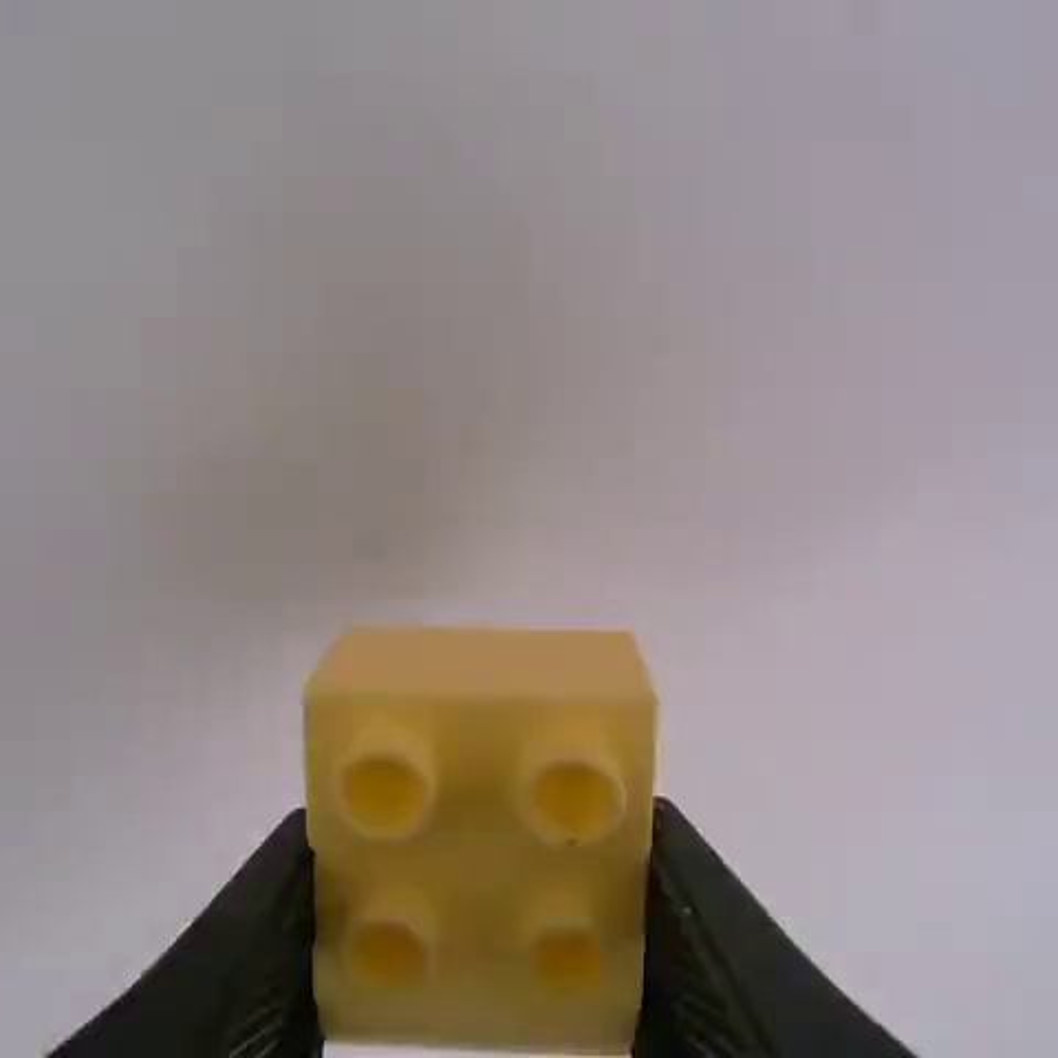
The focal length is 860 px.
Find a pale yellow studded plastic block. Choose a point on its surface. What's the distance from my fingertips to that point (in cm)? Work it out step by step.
Where the fingertips would meet: pixel (481, 849), depth ≈ 9.5 cm
Pale yellow studded plastic block: pixel (481, 759), depth ≈ 7.7 cm
Ahead = object depth − fingertip depth = 7.7 − 9.5 = -1.8 cm
Right of the fingertips ≈ 0.0 cm
Down from the fingertips ≈ -1.5 cm
Distance = √(ahead² + right² + down²) = √((-1.8)² + 0.0² + (-1.5)²) = 2.3 cm
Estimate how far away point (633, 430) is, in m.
0.157
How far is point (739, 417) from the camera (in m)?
0.160
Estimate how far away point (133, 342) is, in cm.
13.9
